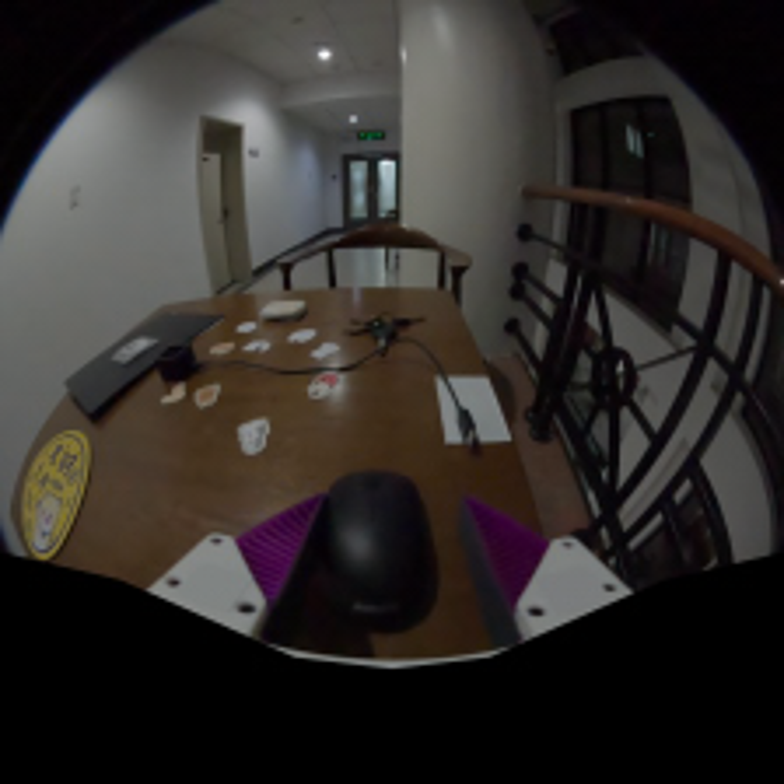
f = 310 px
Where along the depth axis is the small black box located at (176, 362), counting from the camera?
12.6 inches
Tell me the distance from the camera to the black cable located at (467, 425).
10.3 inches
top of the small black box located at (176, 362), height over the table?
1.2 inches
